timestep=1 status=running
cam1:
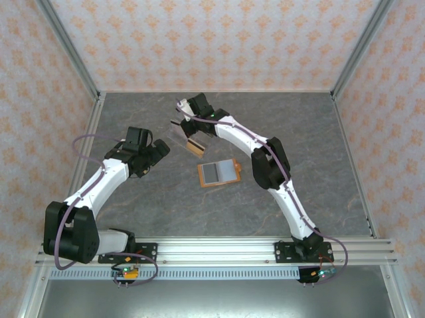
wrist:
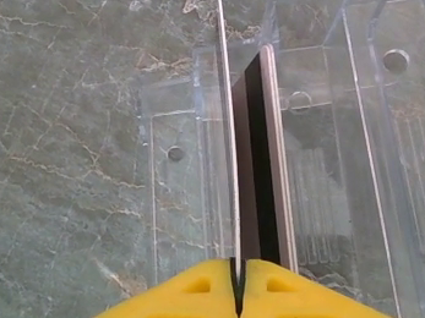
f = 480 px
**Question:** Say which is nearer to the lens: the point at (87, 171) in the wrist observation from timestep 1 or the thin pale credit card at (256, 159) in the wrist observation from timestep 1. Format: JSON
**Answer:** {"result": "thin pale credit card at (256, 159) in the wrist observation from timestep 1"}

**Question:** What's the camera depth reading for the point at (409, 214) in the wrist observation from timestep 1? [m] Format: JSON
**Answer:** {"result_m": 0.174}

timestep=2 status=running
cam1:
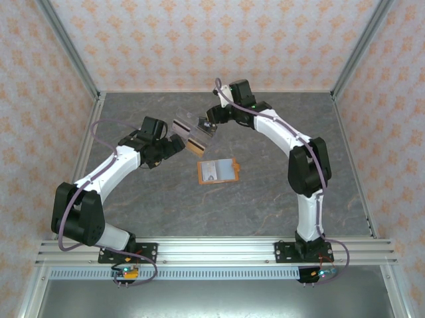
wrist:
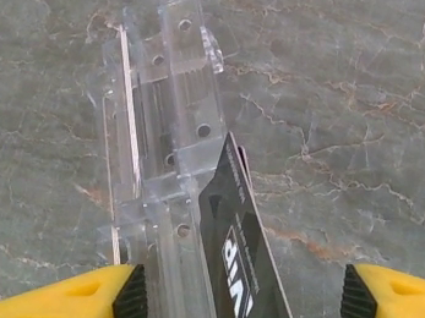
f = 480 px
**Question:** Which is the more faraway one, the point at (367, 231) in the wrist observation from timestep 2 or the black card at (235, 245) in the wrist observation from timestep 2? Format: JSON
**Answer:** {"result": "point at (367, 231) in the wrist observation from timestep 2"}

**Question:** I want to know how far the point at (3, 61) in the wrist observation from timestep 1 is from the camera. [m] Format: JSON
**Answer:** {"result_m": 0.218}

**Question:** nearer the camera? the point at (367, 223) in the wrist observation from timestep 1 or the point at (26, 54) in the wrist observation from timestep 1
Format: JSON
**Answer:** {"result": "point at (367, 223) in the wrist observation from timestep 1"}

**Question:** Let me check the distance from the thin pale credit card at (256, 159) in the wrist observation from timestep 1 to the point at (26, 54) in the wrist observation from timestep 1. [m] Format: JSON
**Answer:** {"result_m": 0.146}

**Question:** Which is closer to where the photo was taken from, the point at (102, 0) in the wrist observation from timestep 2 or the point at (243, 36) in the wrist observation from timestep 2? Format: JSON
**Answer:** {"result": "point at (243, 36) in the wrist observation from timestep 2"}

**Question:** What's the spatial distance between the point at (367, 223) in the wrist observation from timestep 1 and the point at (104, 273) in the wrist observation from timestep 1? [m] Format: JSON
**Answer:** {"result_m": 0.100}

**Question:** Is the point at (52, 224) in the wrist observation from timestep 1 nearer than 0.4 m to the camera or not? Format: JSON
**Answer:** {"result": true}

